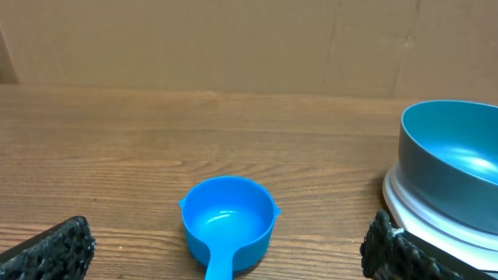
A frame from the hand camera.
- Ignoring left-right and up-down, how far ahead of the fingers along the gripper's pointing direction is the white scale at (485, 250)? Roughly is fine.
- About 11 cm, forward only.
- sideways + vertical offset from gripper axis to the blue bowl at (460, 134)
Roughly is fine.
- To line the gripper up with the blue bowl at (460, 134) in its own frame, it should move 27 cm right and 8 cm down.
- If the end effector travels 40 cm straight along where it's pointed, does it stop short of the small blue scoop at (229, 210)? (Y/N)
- N
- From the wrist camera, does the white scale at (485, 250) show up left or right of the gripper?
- The answer is right.
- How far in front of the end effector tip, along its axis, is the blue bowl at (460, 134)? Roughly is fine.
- The blue bowl at (460, 134) is 24 cm ahead.
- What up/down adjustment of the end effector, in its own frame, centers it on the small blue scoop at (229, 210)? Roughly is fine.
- Go 14 cm down.
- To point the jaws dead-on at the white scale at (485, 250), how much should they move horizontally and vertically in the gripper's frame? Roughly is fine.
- Move the gripper 23 cm right and 14 cm down.
